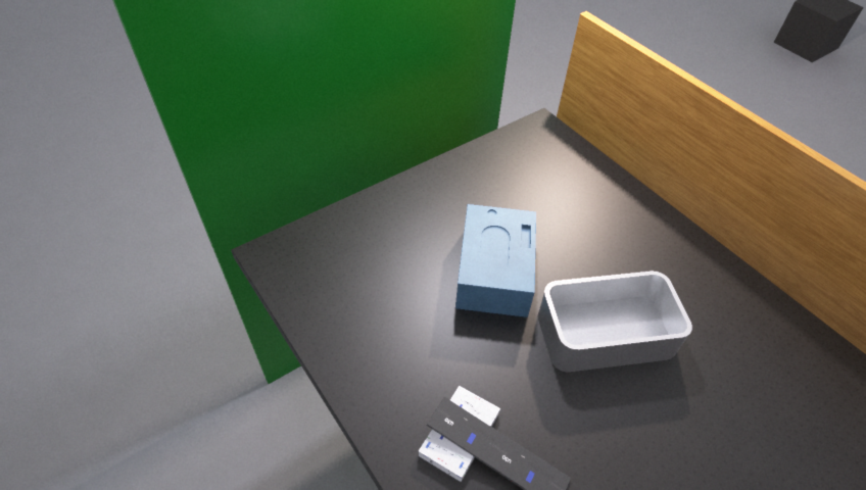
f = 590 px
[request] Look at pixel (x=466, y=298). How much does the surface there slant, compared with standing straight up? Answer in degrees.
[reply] 0
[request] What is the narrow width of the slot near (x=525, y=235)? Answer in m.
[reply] 0.019
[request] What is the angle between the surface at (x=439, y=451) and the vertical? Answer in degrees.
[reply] 90
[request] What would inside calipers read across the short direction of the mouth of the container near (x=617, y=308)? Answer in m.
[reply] 0.125
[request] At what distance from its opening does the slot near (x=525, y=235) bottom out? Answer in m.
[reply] 0.009
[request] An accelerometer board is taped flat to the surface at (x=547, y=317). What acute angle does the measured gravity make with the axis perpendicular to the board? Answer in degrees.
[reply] 88
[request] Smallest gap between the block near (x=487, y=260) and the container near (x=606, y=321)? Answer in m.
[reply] 0.018
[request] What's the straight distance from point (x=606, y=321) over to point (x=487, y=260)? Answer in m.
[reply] 0.246
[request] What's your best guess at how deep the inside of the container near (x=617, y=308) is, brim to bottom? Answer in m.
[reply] 0.070
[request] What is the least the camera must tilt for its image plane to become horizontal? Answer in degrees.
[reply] 40
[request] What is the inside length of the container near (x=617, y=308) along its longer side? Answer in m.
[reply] 0.219
